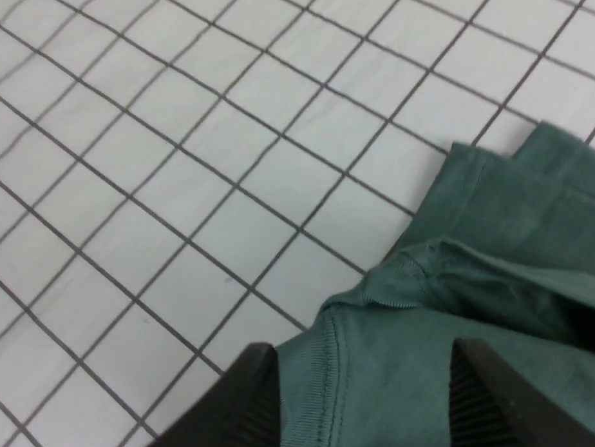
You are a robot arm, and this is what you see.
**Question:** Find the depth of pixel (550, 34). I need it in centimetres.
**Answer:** Close to 32.8 cm.

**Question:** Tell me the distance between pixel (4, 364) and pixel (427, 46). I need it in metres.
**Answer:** Somewhere around 0.299 m.

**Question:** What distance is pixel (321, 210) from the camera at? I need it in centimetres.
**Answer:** Looks like 32.4 cm.

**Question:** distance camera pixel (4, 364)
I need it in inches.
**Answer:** It's roughly 12.8 in from the lens.

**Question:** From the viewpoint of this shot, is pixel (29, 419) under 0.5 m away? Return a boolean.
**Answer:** True

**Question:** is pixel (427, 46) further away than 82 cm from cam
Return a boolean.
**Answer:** False

